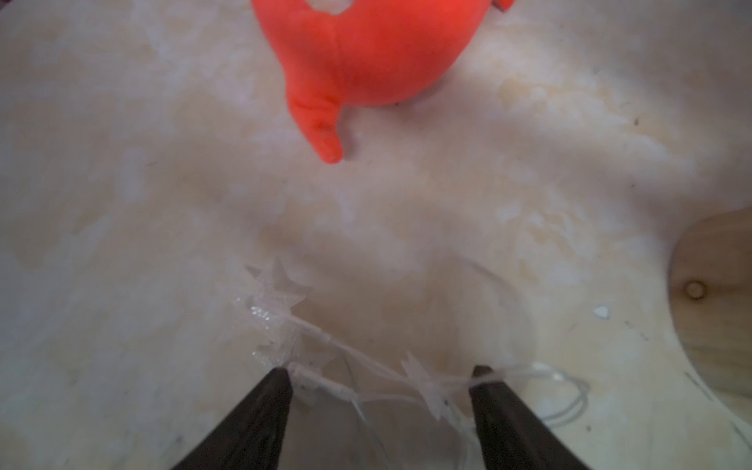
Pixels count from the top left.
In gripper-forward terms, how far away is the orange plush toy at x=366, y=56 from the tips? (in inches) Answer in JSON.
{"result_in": 2.1}
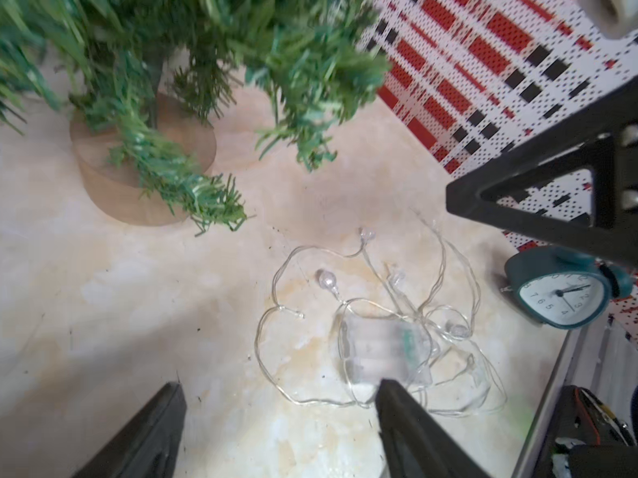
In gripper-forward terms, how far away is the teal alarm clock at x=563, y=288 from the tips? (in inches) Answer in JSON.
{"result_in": 7.6}
